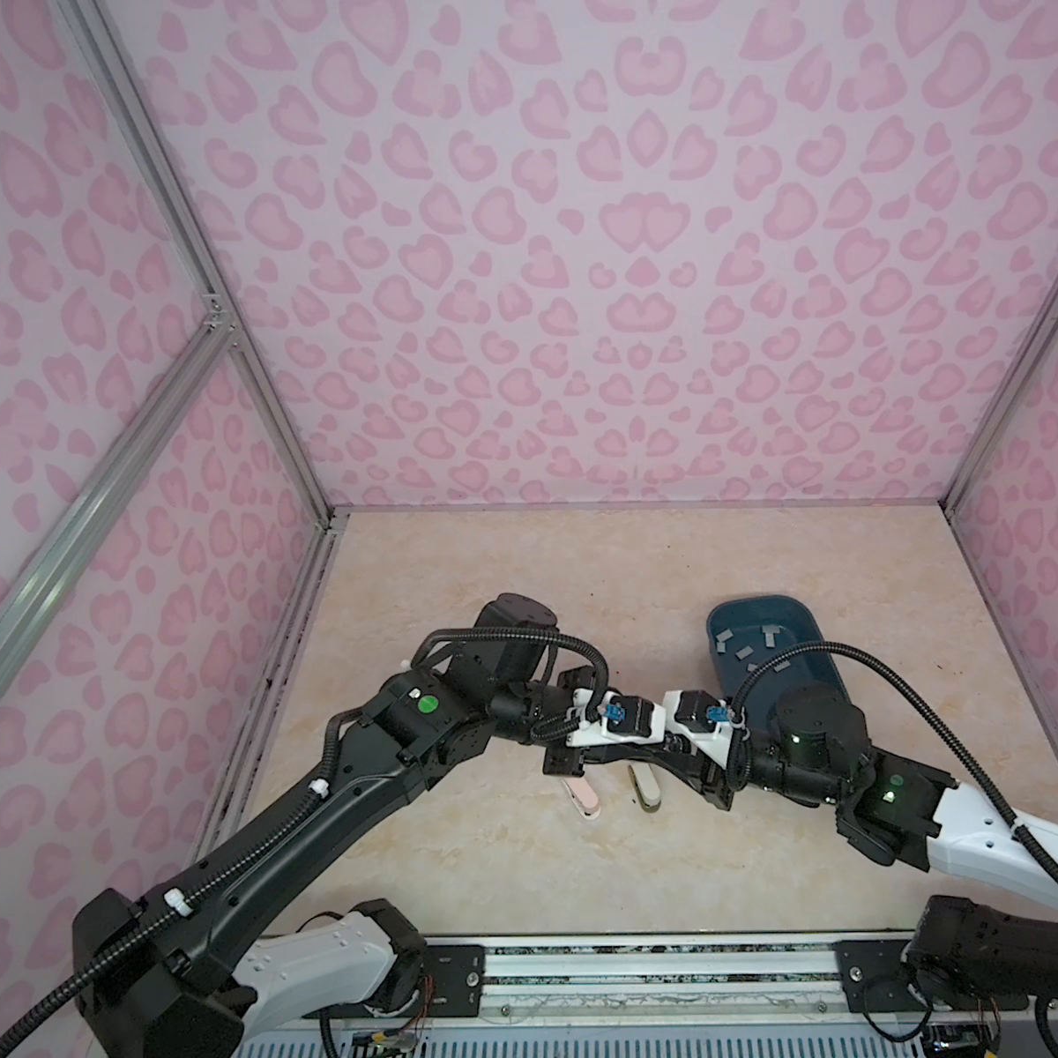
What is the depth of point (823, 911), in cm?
80.3
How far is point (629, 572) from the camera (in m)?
1.143
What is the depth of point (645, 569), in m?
1.147
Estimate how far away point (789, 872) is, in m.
0.832
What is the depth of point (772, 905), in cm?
80.8
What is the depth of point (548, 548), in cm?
118.0
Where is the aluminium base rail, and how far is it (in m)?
(885, 982), 0.744 m
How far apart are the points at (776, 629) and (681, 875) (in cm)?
40.4
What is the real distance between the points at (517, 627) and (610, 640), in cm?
51.9
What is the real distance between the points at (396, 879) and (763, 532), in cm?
79.9
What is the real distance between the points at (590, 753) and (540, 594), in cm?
53.4
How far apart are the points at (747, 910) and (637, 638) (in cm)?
40.9
